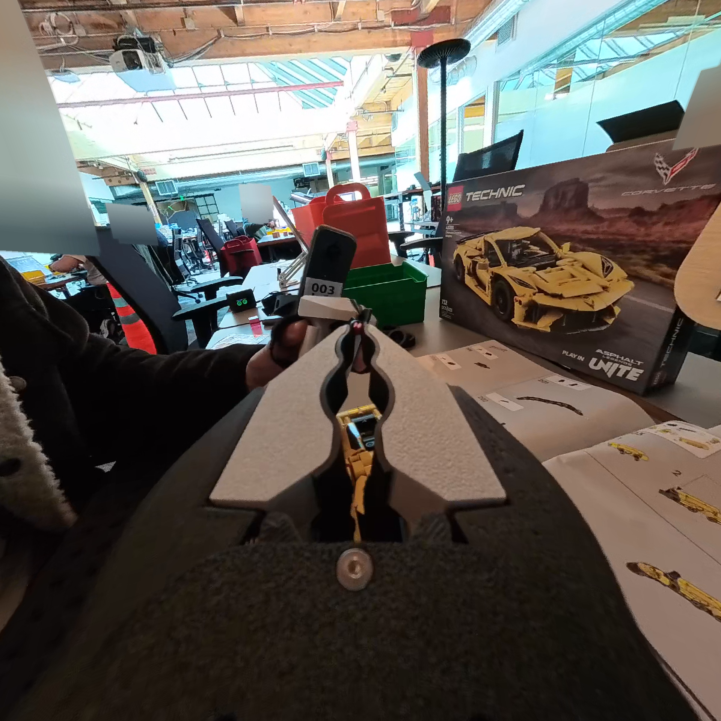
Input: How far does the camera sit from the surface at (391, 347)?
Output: 4.6 inches
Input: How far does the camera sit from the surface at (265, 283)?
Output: 51.4 inches
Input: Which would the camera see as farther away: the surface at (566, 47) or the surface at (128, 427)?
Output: the surface at (566, 47)
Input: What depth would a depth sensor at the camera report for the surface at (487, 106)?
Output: 194.3 inches
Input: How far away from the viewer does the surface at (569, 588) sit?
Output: 2.0 inches
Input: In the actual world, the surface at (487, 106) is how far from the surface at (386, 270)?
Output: 237.0 inches
